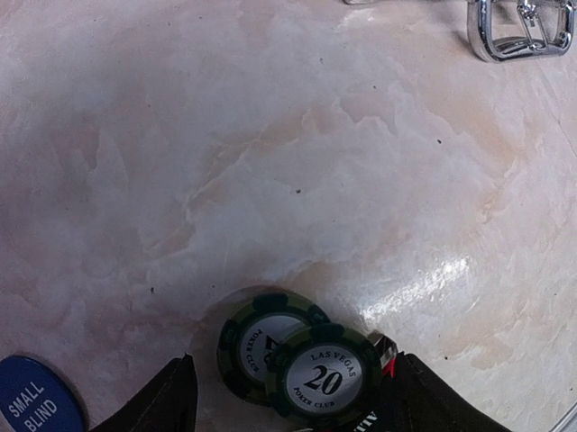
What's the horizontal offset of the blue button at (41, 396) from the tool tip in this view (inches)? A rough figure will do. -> left: 4 inches
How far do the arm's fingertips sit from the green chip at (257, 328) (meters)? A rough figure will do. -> 0.02 meters
